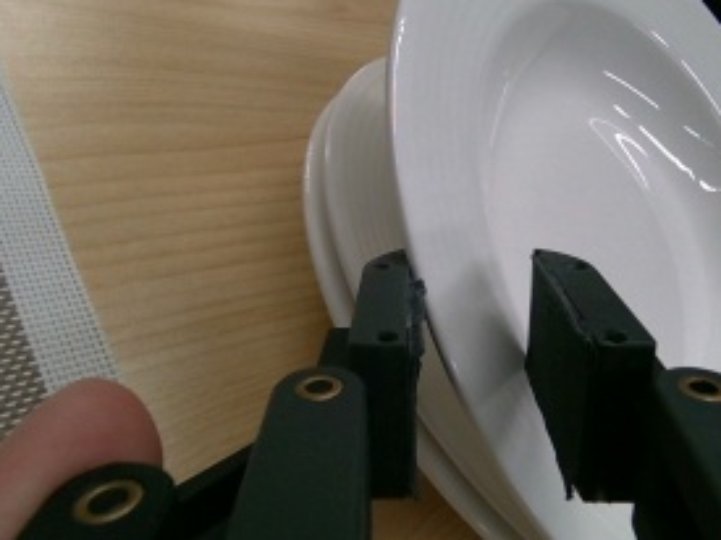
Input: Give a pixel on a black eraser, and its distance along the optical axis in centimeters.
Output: I can't see the black eraser here.
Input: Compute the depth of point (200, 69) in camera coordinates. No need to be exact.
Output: About 21 centimetres from the camera.
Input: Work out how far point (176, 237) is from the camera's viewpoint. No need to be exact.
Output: Point (176, 237) sits about 17 centimetres away.
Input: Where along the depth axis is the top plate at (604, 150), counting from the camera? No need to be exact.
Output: Depth: 20 centimetres.
